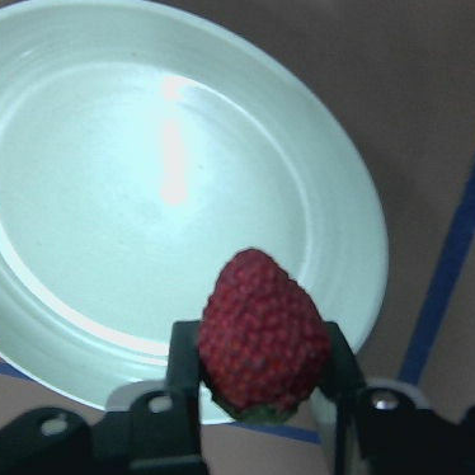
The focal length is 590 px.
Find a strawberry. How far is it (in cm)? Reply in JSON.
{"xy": [264, 346], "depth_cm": 12.9}
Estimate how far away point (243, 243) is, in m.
0.243
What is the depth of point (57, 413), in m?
0.109
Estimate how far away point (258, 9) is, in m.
0.201
